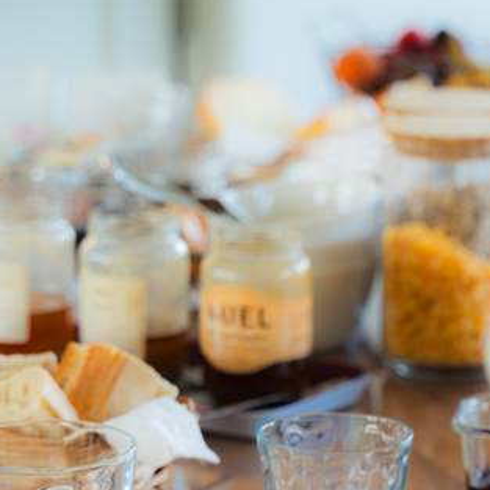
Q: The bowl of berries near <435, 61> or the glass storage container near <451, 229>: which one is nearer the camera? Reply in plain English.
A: The bowl of berries near <435, 61> and the glass storage container near <451, 229> differ in depth, and the closer of them is the glass storage container.
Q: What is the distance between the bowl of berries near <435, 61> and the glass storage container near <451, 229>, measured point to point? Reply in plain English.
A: As the crow flies, the bowl of berries near <435, 61> to the glass storage container near <451, 229> is 2.0 feet.
